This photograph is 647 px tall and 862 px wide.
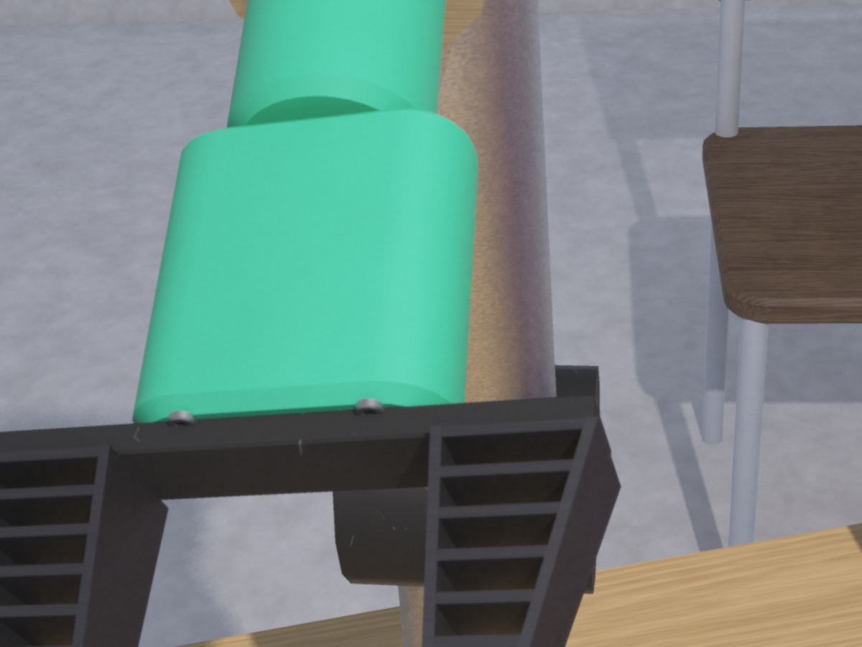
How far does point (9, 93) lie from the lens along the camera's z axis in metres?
3.31

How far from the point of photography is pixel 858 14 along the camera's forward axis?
3409 mm

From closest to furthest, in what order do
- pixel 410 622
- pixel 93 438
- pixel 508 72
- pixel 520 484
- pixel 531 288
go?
pixel 520 484, pixel 93 438, pixel 508 72, pixel 531 288, pixel 410 622

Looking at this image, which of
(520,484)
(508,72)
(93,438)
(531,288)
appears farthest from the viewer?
(531,288)

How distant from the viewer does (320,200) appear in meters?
0.28

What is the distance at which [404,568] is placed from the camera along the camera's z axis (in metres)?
0.51

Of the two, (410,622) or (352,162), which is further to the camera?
(410,622)

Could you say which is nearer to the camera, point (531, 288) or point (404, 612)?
point (531, 288)

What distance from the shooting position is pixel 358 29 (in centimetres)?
29.1

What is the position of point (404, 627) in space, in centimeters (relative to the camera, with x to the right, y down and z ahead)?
(-1.0, 11.2, 56.1)

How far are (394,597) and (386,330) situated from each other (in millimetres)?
1626

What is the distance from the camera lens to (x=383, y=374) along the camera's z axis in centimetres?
25.5

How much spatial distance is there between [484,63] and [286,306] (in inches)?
5.06

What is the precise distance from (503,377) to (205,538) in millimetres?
1566

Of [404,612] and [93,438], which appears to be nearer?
[93,438]

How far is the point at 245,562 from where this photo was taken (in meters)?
1.92

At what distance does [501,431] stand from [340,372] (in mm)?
31

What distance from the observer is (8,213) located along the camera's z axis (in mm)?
2804

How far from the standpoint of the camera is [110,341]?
2.40 m

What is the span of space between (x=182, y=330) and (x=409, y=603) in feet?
0.96

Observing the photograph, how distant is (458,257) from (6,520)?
0.09 m

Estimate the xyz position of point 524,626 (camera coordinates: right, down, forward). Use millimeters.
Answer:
(14, 46, 230)

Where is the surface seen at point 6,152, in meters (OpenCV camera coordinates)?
(-0.853, -0.344, 3.042)
